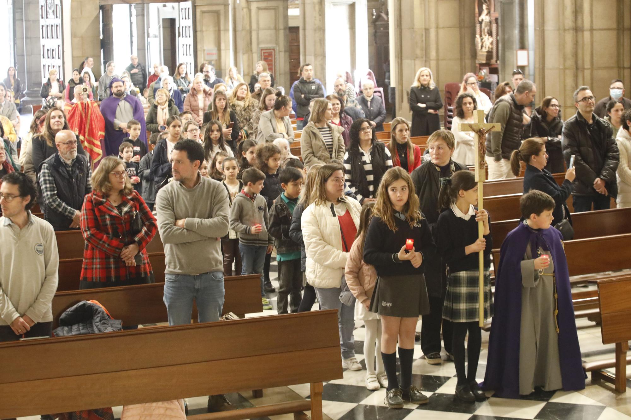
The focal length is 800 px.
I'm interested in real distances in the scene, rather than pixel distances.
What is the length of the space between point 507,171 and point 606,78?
13.5 feet

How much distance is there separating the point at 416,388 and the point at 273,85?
53.3 ft

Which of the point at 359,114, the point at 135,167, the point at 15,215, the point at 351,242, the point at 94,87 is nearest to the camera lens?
the point at 15,215

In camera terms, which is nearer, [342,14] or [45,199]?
[45,199]

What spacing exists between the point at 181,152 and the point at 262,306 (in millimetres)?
1910

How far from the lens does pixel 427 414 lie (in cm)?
502

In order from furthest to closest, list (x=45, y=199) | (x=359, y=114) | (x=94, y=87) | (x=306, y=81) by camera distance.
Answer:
1. (x=94, y=87)
2. (x=306, y=81)
3. (x=359, y=114)
4. (x=45, y=199)

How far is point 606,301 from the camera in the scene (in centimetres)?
518

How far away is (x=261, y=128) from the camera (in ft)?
31.5

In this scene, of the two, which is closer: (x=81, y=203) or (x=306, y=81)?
(x=81, y=203)

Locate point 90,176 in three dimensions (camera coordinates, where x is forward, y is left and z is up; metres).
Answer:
(7.36, 2.06, 0.30)

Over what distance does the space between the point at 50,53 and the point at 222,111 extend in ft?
48.1

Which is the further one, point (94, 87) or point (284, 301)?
point (94, 87)

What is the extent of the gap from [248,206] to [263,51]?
2041 centimetres

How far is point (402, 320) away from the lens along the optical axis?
200 inches

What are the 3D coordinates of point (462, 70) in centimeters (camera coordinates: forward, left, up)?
(1844, -338, 321)

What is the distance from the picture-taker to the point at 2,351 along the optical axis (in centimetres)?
408

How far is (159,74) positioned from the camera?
63.8ft

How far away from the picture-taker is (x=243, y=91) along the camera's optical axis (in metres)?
10.7

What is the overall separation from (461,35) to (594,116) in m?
10.5

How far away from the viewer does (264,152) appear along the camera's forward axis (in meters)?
7.61

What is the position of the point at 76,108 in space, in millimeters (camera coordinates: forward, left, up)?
(11039, 3279, 1391)

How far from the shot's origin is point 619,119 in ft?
29.6
